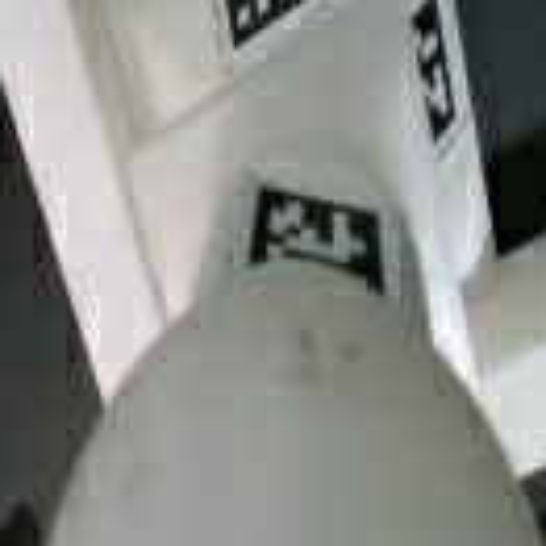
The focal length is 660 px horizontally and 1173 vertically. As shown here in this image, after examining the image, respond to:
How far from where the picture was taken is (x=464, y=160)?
0.583 ft

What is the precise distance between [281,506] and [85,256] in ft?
0.367

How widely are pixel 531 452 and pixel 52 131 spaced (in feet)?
0.427

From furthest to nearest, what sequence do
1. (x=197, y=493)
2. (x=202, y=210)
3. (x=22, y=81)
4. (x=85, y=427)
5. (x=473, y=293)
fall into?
(x=85, y=427) > (x=473, y=293) > (x=22, y=81) > (x=202, y=210) > (x=197, y=493)

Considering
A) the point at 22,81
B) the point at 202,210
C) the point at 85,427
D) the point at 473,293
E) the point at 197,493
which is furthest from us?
the point at 85,427

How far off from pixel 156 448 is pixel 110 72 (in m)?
0.110

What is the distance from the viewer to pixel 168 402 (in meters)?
0.072

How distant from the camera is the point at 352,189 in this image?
0.386 ft

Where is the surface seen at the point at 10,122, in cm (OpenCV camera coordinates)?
(-7.7, -2.5, 19.0)

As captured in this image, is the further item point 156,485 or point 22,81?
point 22,81

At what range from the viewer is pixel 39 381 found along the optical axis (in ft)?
0.693

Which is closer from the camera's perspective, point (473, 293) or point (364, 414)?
point (364, 414)

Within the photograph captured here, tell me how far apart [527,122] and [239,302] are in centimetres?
13.8

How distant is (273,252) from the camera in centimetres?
10.7

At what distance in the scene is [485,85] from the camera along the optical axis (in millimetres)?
184

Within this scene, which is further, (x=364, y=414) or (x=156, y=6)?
(x=156, y=6)

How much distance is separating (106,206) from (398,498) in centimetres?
11.2

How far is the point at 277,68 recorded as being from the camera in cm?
12.2

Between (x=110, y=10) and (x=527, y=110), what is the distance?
4.54 inches

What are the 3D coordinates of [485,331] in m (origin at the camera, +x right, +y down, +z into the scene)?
(0.057, 0.009, 0.181)

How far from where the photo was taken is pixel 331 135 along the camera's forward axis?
0.124 meters

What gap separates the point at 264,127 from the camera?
0.124 metres

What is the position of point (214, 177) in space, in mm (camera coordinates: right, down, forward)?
(-11, -10, 126)
